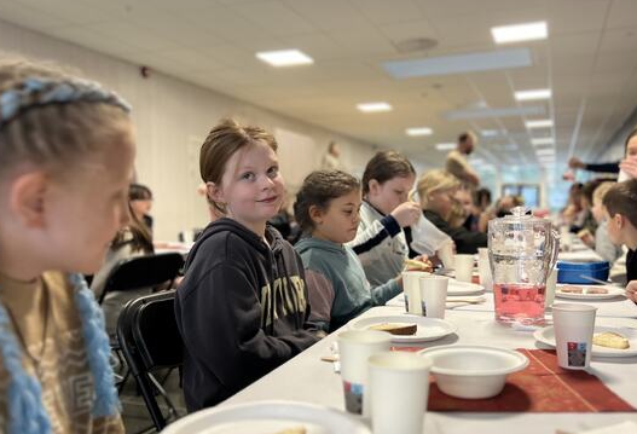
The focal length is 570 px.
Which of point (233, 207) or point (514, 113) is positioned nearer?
point (233, 207)

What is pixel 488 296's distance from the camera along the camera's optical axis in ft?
5.82

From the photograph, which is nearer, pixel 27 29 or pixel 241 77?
pixel 27 29

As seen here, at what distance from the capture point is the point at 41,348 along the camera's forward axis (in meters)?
0.82

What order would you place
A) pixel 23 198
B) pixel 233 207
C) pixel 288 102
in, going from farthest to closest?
pixel 288 102 > pixel 233 207 > pixel 23 198

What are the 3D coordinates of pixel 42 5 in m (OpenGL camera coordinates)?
(-2.12, 1.63, -4.53)

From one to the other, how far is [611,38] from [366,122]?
218 inches

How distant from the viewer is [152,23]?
195 inches

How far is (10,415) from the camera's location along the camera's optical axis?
704 mm

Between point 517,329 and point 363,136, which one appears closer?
point 517,329

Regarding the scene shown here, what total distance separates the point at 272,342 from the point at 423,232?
168 cm

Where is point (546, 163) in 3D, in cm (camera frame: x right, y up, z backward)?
(764, 178, -1886)

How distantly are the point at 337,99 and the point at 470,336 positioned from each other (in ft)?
24.1

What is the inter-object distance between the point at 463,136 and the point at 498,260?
3.90 metres

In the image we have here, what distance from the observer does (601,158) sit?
51.2 feet

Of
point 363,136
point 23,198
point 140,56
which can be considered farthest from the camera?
point 363,136

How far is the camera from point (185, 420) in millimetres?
740

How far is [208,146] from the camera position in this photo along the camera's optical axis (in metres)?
1.54

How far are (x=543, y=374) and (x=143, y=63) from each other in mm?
6138

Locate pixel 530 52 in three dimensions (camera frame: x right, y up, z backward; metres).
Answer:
(2.17, 1.69, -5.81)

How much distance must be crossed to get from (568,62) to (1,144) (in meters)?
6.53

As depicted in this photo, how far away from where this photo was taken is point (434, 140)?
12.9 meters

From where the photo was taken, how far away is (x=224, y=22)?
488 cm
